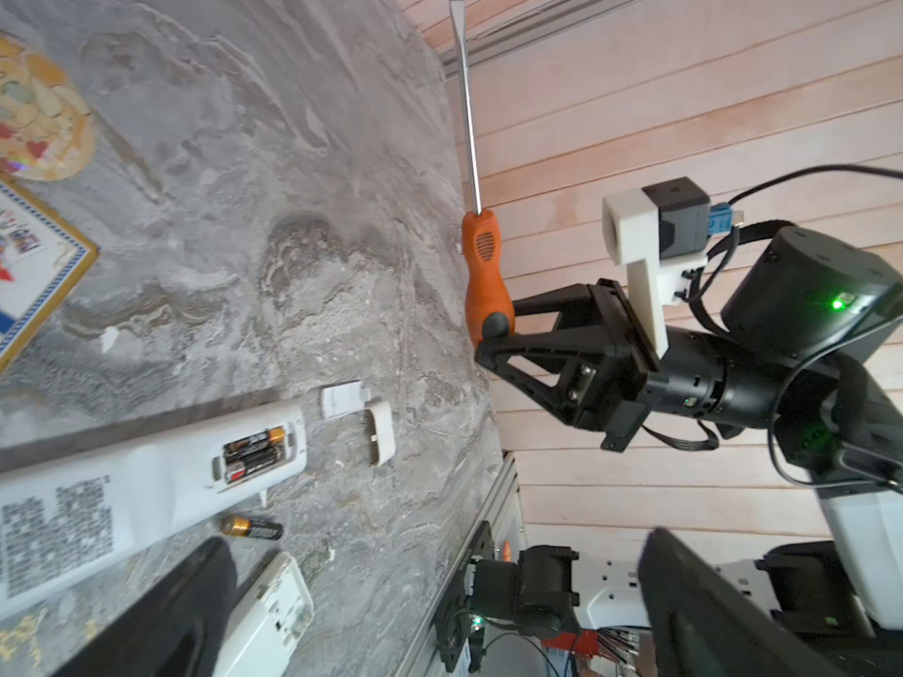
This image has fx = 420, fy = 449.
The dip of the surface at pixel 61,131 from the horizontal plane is 4°.
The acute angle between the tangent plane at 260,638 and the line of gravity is 86°.
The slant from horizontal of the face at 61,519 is 4°.
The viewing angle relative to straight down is 68°.
